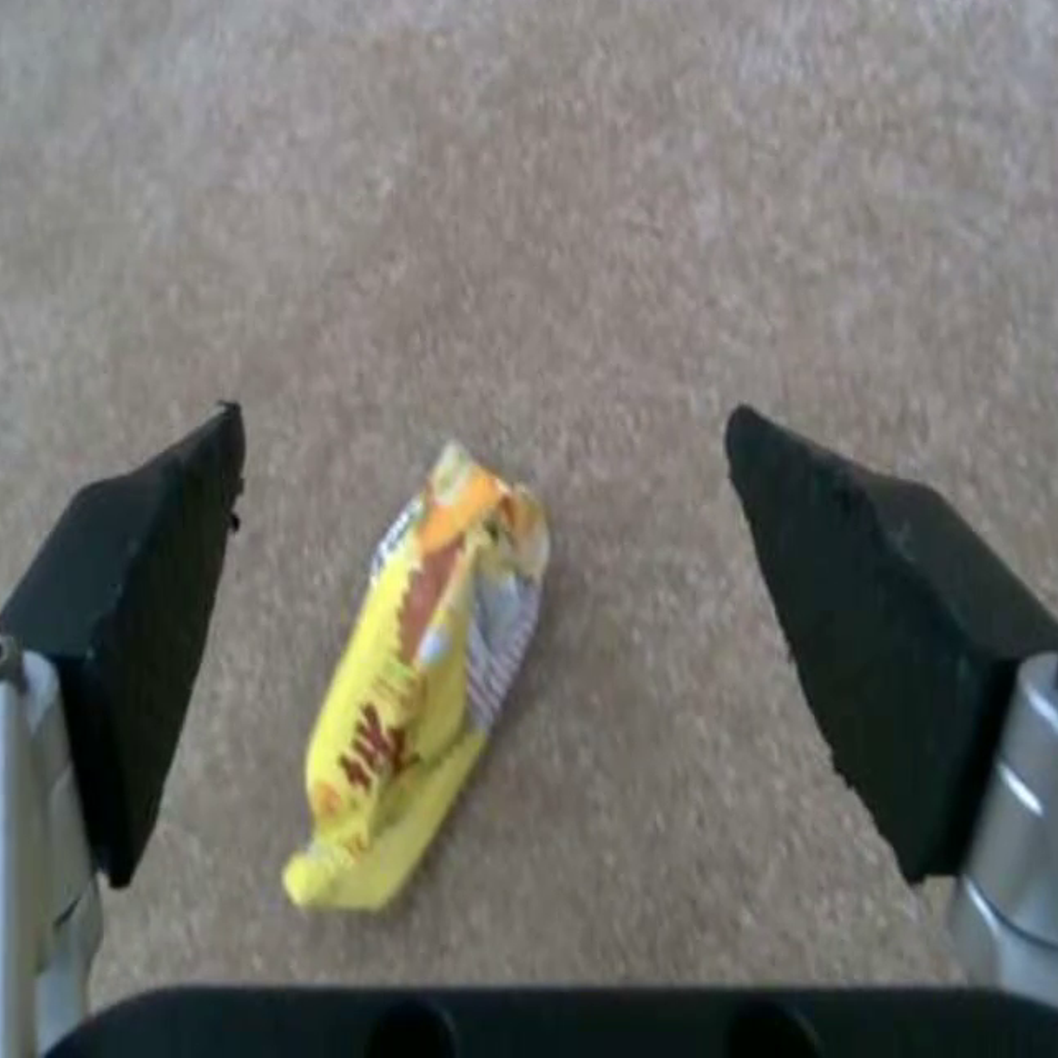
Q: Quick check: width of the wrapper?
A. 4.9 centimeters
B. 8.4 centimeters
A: A
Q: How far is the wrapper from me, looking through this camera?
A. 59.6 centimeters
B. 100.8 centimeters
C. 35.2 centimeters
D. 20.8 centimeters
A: D
